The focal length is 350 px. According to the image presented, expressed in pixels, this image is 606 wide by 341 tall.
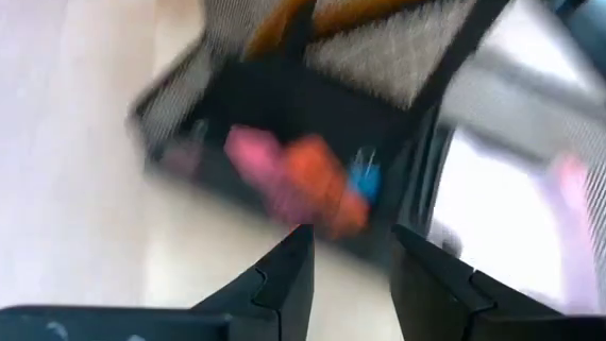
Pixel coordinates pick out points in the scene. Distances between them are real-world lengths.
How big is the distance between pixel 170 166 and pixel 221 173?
0.073 ft

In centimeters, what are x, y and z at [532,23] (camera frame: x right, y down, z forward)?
(21.5, -13.8, 32.0)

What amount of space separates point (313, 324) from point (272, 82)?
11.1 cm

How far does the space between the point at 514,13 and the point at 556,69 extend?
77mm

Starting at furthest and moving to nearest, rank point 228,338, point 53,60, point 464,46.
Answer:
1. point 53,60
2. point 464,46
3. point 228,338

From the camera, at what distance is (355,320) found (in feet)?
0.458

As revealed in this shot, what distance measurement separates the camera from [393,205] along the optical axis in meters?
0.167

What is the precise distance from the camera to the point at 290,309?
67 mm

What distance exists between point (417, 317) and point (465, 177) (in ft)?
0.412

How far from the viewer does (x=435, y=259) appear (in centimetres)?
7.6

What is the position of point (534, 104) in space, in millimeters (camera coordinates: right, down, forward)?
(170, -49, 249)

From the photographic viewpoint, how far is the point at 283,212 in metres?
0.146

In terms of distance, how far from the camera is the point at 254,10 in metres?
0.135

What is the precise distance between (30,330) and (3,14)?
8.86 inches

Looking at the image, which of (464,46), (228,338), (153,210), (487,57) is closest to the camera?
(228,338)

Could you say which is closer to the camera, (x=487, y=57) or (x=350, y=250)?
(x=350, y=250)

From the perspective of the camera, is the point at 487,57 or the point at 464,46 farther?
the point at 487,57

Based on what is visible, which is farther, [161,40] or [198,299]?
[161,40]

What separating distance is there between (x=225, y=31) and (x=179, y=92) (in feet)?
0.107

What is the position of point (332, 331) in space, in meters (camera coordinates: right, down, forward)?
(0.012, 0.065, 0.135)

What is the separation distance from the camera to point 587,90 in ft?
0.909

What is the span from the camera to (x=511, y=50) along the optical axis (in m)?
0.285

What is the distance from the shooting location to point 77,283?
0.126 metres
